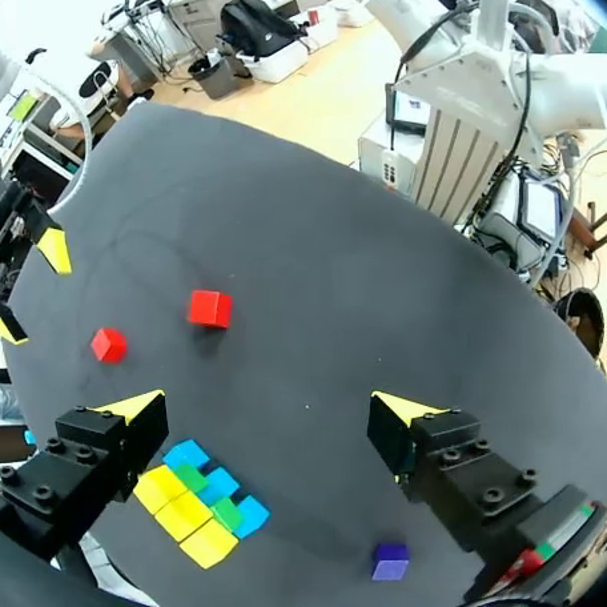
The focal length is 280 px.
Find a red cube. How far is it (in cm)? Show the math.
Pixel: (209, 308)
Edge pixels: (208, 325), (212, 292)
Size in the image = √((212 - 208)² + (325 - 292)²) = 33 px
True size ≈ 3.1 cm
Distance from the camera = focal length × true size / size in the image = 280 × 3.1 / 33 = 26.3 cm
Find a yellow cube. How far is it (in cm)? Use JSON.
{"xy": [183, 514], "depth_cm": 16.1}
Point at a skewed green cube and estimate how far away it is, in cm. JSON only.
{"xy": [224, 510], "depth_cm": 18.9}
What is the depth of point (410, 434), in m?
0.07
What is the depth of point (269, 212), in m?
0.30
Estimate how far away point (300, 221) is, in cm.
28.4
